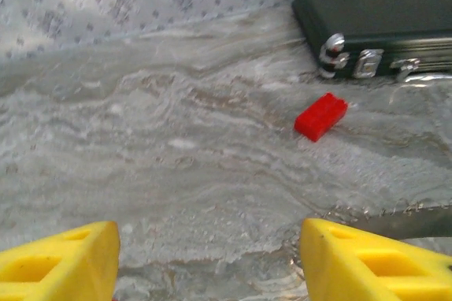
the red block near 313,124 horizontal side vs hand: Right
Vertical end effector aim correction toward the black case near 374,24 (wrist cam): Up
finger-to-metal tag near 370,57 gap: 0.377 meters
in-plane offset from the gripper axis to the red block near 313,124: Right 0.121 meters, then down 0.084 meters
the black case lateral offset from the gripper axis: Right 0.216 meters
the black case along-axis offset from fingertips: 0.346 meters
